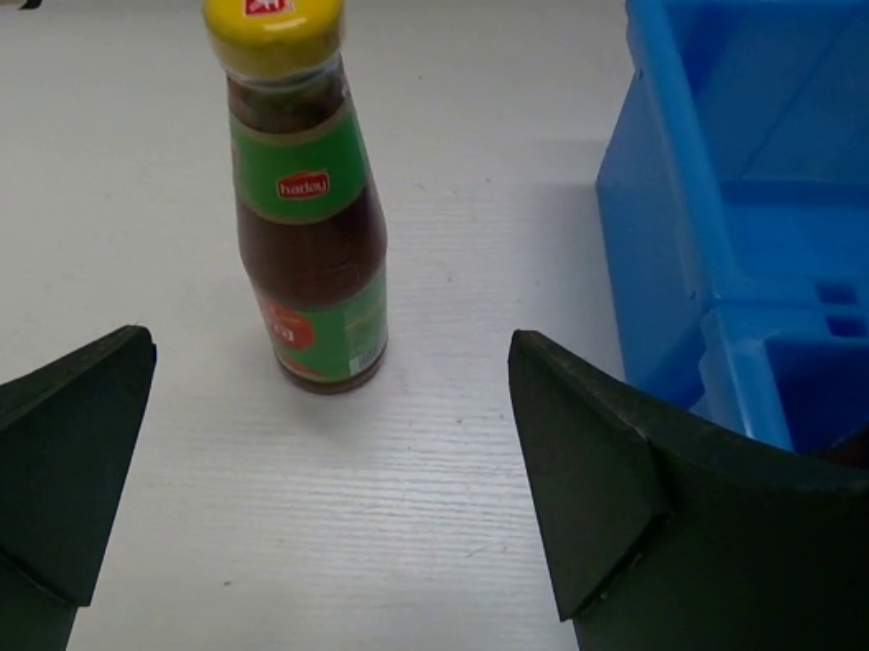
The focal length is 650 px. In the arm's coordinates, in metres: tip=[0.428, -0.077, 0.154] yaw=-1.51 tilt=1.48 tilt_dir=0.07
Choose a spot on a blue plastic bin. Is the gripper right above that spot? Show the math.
Blue plastic bin: at (744, 181)
Going straight down, the gripper lands at: (346, 506)
Offset right in the picture ≈ 0.210 m
Offset up in the picture ≈ 0.162 m
Picture right, in the arm's axes = (cos(yaw), sin(yaw)) = (cos(-1.51), sin(-1.51)) = (0.061, -0.998)
Picture up, in the arm's axes = (-sin(yaw), cos(yaw)) = (0.998, 0.061)
Move = offset right · picture right + offset up · picture up = 0.210 · (0.061, -0.998) + 0.162 · (0.998, 0.061) = (0.174, -0.200) m
New position = tip + move = (0.428, -0.077) + (0.174, -0.200) = (0.602, -0.277) m
Distance to move = √(0.174² + (-0.200)²) = 0.265 m
Lined up (within 0.02 m)? 0.265 ≥ 0.02, so no
